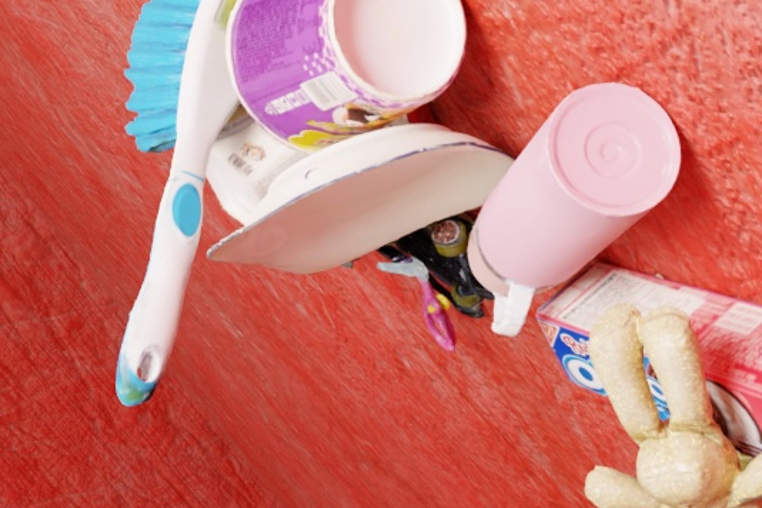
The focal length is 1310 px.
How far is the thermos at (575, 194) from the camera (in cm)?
68.6
